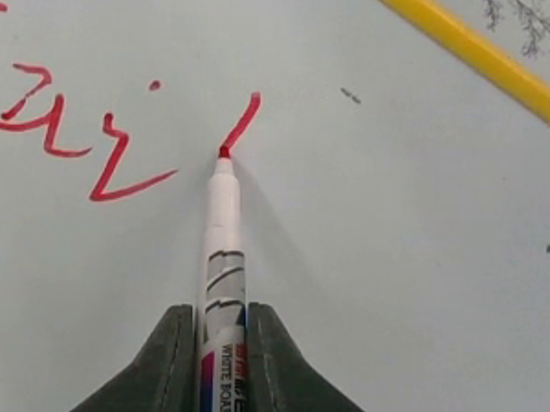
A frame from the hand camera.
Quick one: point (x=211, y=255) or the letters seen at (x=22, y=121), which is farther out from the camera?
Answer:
letters seen at (x=22, y=121)
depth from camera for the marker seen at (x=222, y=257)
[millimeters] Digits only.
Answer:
150
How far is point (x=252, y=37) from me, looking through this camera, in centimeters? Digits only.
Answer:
16.9
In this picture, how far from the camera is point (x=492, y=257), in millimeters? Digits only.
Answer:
178
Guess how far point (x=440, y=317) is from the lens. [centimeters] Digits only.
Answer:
18.9
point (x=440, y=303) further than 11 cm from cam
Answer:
yes
